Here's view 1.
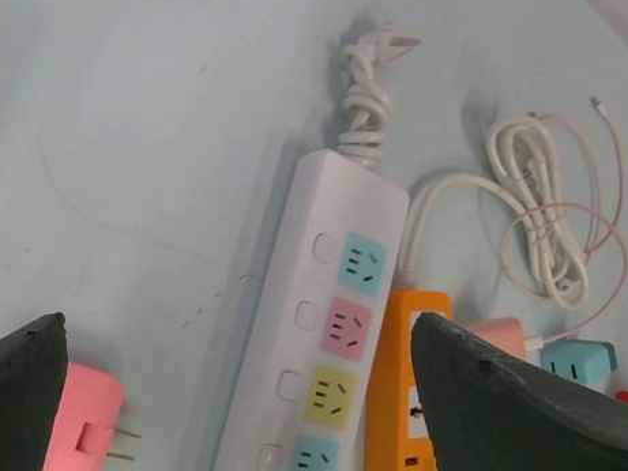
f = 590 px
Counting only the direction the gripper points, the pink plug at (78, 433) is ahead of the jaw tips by 37mm.
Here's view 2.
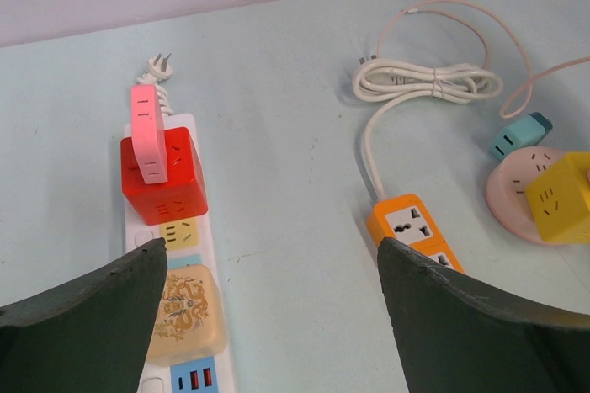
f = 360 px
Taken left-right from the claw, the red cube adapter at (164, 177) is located 82mm to the left.
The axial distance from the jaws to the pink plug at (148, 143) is 106mm.
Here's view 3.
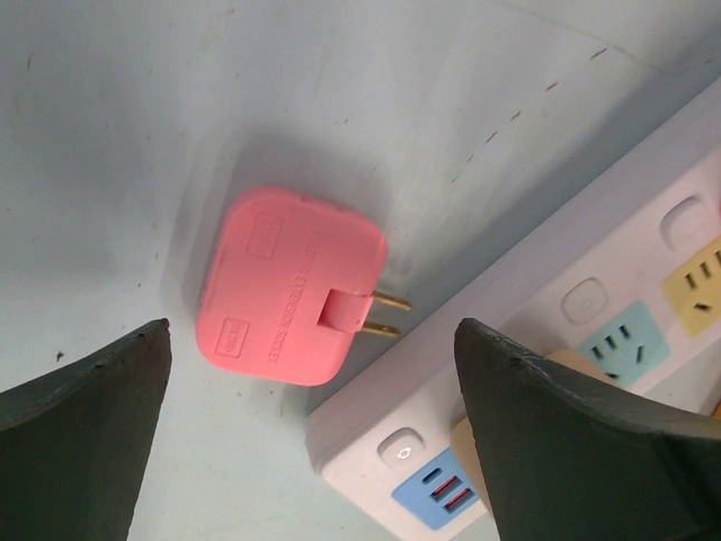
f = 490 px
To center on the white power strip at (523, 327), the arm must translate right.
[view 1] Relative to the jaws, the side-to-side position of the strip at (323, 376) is 49mm to the right.
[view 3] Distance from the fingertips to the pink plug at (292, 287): 19mm.
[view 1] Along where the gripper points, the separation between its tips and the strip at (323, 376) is 87mm.
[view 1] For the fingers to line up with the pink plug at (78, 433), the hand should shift 80mm to the left.
